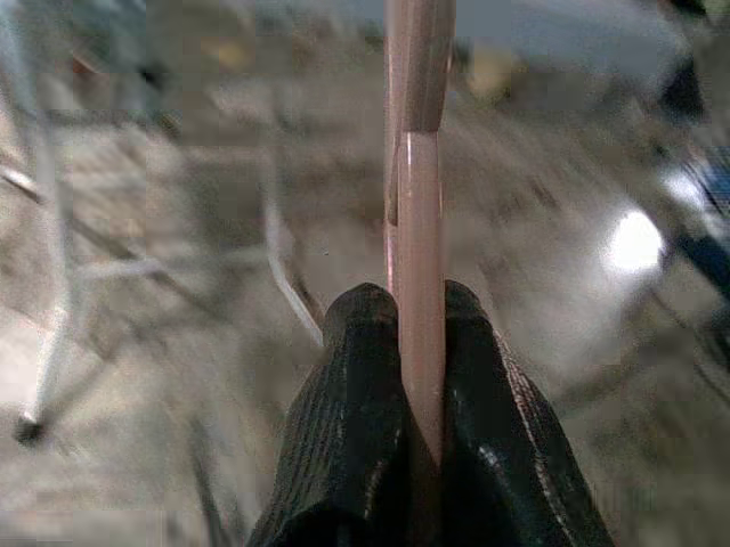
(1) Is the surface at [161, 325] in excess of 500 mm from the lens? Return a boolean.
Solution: true
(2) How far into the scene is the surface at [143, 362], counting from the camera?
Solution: It's roughly 822 mm from the lens.
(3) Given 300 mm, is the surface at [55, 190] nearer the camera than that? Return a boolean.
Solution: false
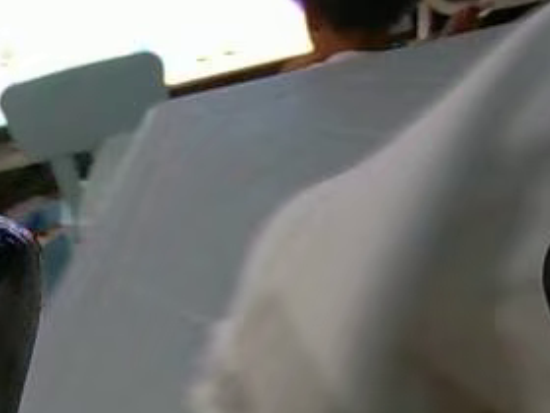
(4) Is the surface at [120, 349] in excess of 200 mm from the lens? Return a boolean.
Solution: true
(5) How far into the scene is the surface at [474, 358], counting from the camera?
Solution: It's roughly 102 mm from the lens.
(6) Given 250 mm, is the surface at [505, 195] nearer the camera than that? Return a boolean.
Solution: true
